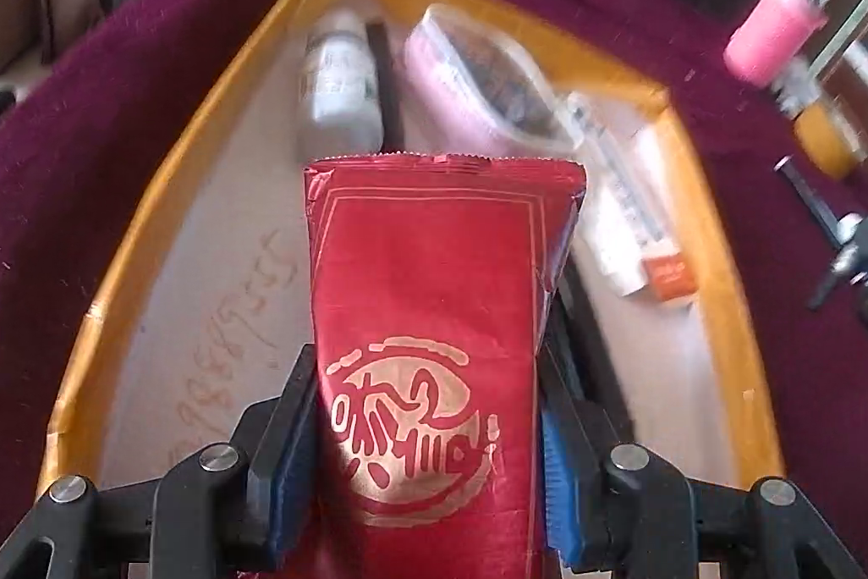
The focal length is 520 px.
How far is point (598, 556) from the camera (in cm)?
6.2
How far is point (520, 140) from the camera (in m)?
0.216
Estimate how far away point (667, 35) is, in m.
0.505
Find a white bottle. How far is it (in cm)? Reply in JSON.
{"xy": [339, 85], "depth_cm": 19.2}
